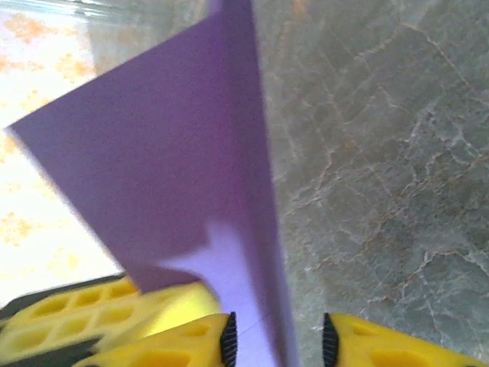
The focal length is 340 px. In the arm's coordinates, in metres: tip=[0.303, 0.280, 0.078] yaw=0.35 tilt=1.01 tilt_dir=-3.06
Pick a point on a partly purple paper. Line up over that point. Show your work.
Partly purple paper: at (156, 150)
Where the gripper would land: (416, 277)
Offset right in the picture ≈ -0.036 m
Offset up in the picture ≈ 0.046 m
Picture right, in the arm's axes = (cos(yaw), sin(yaw)) = (cos(0.35), sin(0.35)) = (0.939, 0.343)
Picture up, in the arm's axes = (-sin(yaw), cos(yaw)) = (-0.343, 0.939)
Move = offset right · picture right + offset up · picture up = -0.036 · (0.939, 0.343) + 0.046 · (-0.343, 0.939) = (-0.050, 0.031) m
Target = tip + move = (0.303, 0.280) + (-0.050, 0.031) = (0.253, 0.311) m
Distance to move = √((-0.050)² + 0.031²) = 0.059 m
Lined up before moving (within 0.02 m)? 0.059 ≥ 0.02, so no
